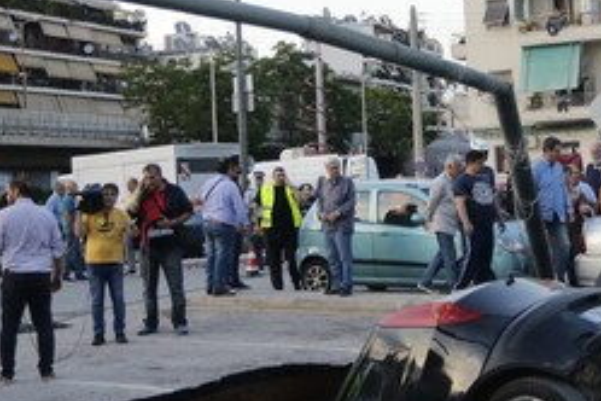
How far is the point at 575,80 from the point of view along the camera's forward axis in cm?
6517

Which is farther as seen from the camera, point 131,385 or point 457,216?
point 457,216

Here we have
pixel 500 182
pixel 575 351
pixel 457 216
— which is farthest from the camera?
pixel 500 182

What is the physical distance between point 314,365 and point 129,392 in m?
1.66

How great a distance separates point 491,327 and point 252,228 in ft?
59.4

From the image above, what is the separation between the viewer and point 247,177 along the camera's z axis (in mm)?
29762

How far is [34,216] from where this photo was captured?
1232 cm

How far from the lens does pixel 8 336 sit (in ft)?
41.0

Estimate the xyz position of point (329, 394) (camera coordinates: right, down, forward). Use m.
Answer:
(0.24, 1.58, 12.25)

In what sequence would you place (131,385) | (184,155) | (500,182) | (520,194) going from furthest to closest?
1. (184,155)
2. (500,182)
3. (131,385)
4. (520,194)

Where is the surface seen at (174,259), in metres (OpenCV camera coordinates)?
(-1.26, 0.59, 15.19)

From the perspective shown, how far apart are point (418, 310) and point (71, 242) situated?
59.2ft

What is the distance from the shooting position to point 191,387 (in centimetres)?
1166

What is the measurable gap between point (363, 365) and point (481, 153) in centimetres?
857

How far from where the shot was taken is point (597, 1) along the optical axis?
65.6 m

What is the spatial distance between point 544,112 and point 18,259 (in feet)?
182

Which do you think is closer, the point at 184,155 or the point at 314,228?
the point at 314,228

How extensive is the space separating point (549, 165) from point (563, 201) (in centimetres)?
46

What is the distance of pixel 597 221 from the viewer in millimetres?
17436

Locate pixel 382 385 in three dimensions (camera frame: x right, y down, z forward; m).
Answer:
(0.39, 0.88, 7.15)

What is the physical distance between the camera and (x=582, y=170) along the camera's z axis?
94.0ft

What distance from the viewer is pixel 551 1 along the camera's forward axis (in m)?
67.5
